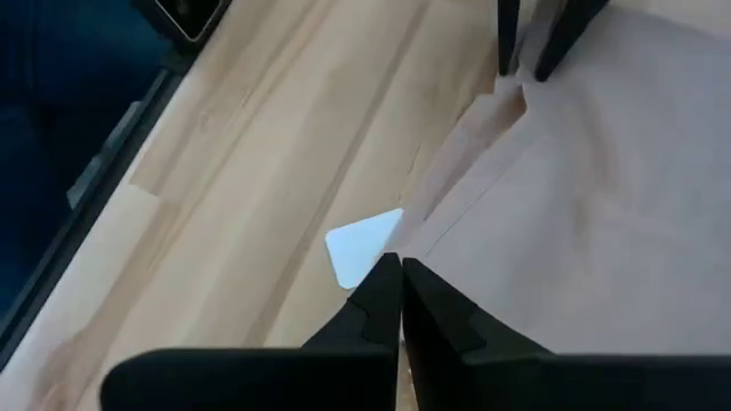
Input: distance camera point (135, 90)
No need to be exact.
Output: 65 centimeters
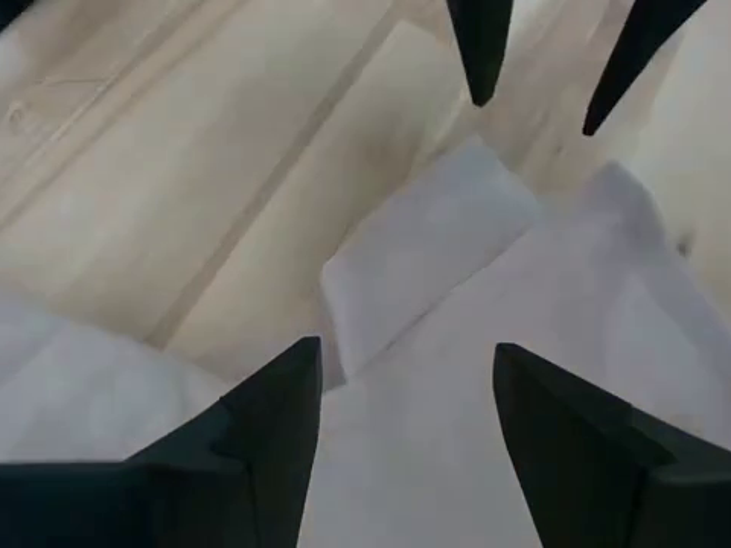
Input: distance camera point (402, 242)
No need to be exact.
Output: 21 centimeters
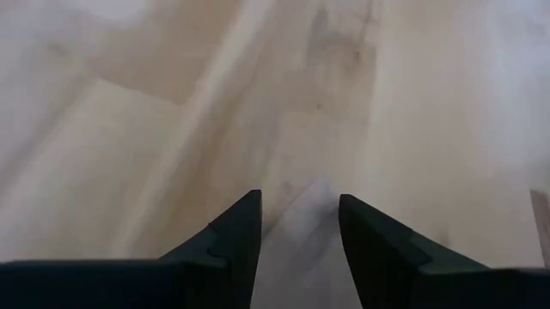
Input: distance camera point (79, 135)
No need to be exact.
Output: 11 centimeters
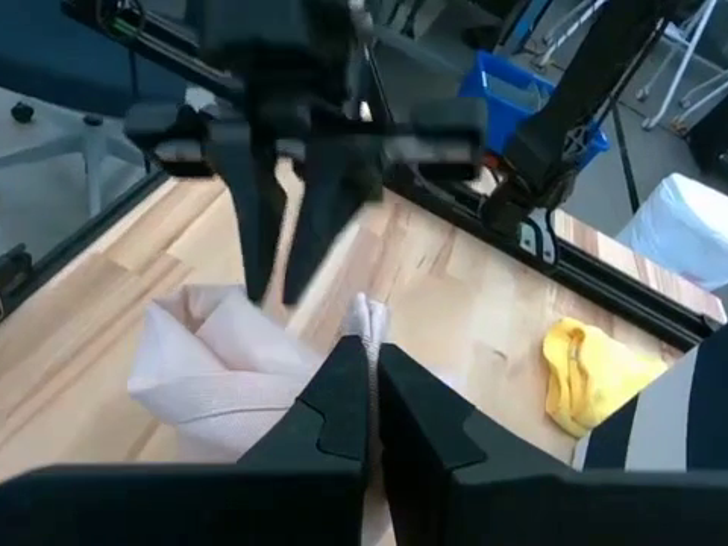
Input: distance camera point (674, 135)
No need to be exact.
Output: 403 centimeters
